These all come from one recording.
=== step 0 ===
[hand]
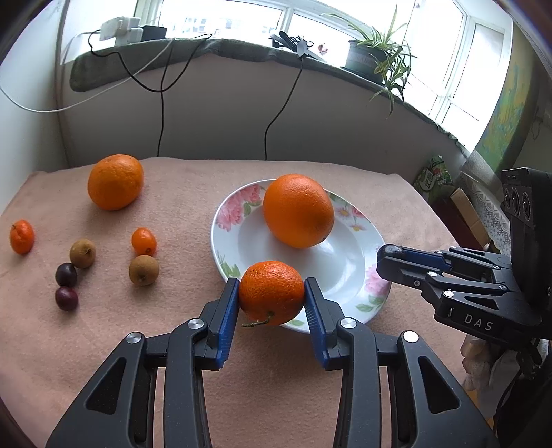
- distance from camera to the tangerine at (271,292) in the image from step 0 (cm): 9.9
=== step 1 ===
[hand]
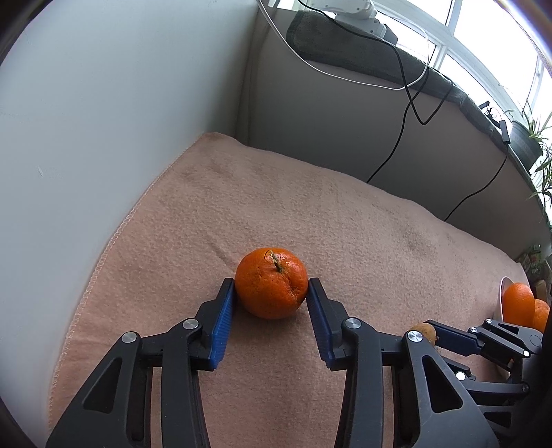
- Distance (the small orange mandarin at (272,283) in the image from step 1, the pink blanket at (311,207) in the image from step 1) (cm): 9.9
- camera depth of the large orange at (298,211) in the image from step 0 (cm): 17.6
